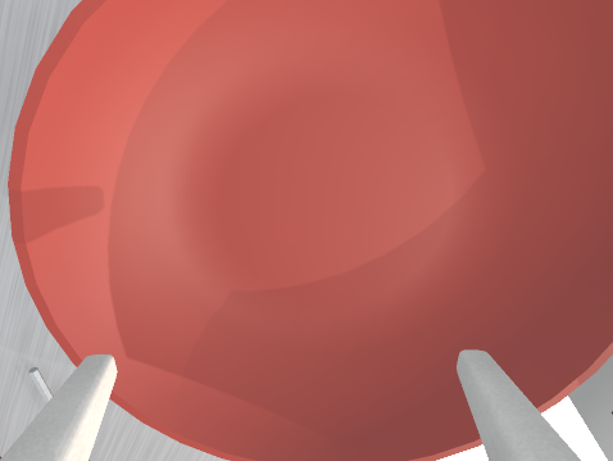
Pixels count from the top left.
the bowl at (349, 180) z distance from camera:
6.1 inches
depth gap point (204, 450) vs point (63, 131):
1.8 inches
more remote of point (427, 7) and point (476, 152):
point (476, 152)
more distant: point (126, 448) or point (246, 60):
point (126, 448)
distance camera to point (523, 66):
5.1 inches
